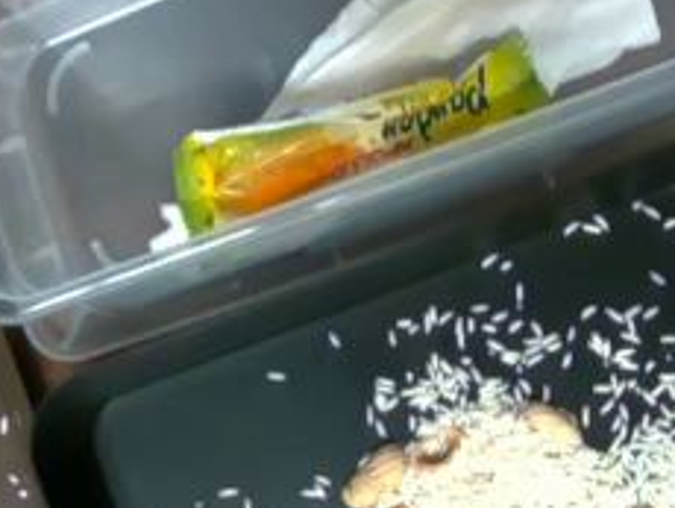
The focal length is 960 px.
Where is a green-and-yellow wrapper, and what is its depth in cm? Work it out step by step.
Location: (253, 165)
Opposite edges: (177, 190), (528, 66)
Size in pixels = √((528 - 177)² + (190 - 66)²) = 372 px
Actual size ≈ 13.1 cm
Distance = focal length × actual size / size in pixels = 960 × 13.1 / 372 = 33.8 cm
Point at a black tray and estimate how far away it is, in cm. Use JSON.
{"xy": [174, 427], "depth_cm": 35.6}
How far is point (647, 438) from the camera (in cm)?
33.8
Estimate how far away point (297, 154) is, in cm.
33.0
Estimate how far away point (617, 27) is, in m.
0.340
